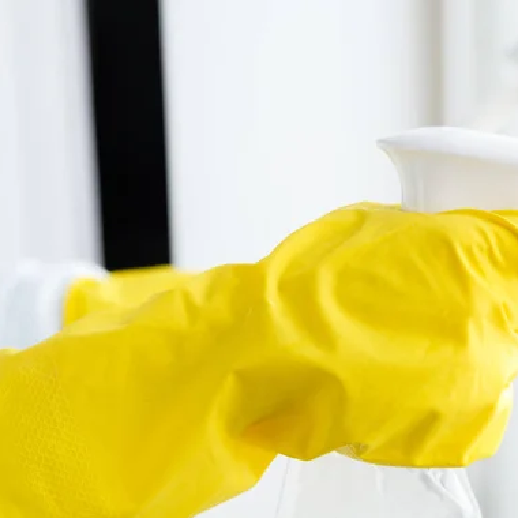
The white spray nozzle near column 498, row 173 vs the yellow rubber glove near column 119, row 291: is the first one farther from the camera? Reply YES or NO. NO
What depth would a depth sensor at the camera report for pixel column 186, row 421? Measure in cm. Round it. approximately 46 centimetres
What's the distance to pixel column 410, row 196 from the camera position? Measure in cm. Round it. approximately 49 centimetres
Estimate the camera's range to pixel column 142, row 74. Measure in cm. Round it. approximately 98 centimetres
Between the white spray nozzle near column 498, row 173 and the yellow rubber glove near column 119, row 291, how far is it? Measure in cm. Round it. approximately 29 centimetres
